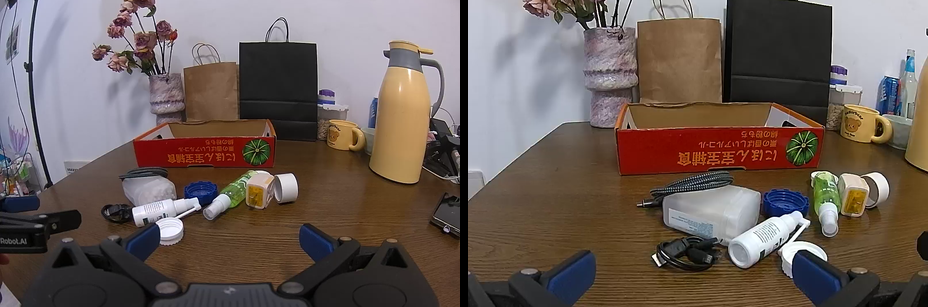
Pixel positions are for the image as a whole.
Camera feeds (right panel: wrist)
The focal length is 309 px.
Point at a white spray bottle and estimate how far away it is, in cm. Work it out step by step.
Location: (764, 237)
Opposite edges: (758, 224), (775, 251)
Apparent span = sqrt((775 - 758)^2 + (251 - 224)^2) = 32 px
Real span ≈ 2.9 cm
Depth = focal length * real span / apparent span = 309 * 2.9 / 32 = 28.0 cm
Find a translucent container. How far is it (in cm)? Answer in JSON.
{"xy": [711, 211], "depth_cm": 29.1}
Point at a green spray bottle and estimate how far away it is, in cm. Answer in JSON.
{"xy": [826, 200], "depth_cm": 33.4}
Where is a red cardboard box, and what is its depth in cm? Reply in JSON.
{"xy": [719, 151], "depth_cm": 46.0}
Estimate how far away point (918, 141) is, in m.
0.509
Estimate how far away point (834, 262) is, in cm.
27.0
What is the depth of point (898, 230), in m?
0.314
